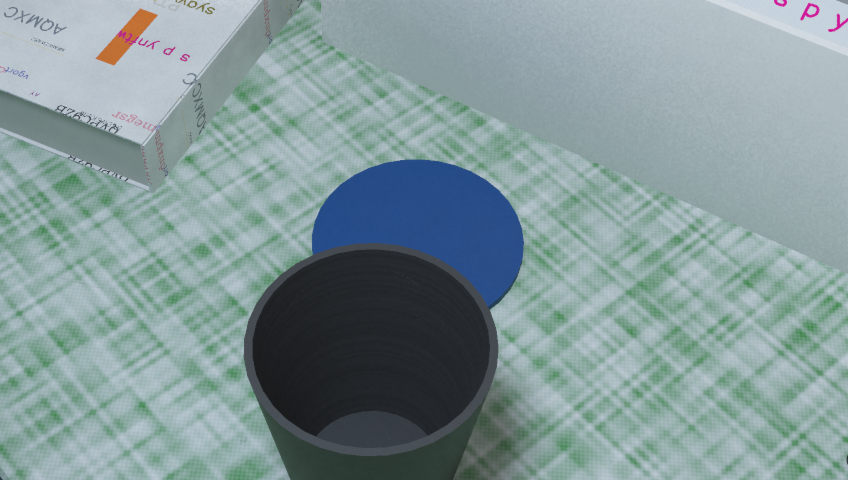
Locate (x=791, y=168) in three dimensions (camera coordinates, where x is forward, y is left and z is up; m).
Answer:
(0.593, -0.160, 0.031)

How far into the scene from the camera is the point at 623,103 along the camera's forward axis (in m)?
0.620

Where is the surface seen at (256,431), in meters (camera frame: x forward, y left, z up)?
(0.562, 0.069, -0.079)

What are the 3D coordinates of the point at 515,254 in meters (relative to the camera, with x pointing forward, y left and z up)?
(0.617, -0.041, -0.007)

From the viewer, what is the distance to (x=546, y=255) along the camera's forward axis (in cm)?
62.2

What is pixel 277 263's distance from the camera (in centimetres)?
61.5

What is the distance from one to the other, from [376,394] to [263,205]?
12.5 cm

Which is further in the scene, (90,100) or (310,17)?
(310,17)

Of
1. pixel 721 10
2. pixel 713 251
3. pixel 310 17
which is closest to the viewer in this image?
pixel 721 10

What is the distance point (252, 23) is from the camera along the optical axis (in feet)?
2.207

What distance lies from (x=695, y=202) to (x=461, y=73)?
0.129 meters

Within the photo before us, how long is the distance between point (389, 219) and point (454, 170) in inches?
1.70

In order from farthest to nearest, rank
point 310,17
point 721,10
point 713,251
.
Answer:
1. point 310,17
2. point 713,251
3. point 721,10

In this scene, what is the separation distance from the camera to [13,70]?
25.10 inches

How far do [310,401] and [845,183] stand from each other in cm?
24.6

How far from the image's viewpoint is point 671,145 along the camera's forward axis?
2.042ft

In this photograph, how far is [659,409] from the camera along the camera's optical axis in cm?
57.4

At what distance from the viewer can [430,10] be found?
2.114 ft

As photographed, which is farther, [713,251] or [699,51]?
[713,251]

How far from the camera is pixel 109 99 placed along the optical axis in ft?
2.060

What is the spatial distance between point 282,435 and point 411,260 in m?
0.082

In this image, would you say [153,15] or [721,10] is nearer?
[721,10]

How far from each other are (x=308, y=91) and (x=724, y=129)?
209 millimetres
